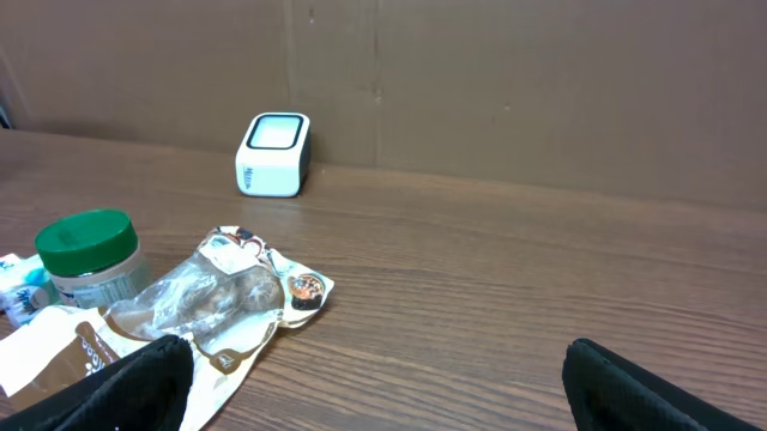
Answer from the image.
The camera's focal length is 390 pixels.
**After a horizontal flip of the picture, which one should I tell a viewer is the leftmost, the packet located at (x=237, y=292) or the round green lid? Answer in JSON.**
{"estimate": "the packet"}

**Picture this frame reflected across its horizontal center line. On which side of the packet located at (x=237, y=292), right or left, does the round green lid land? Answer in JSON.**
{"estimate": "left"}

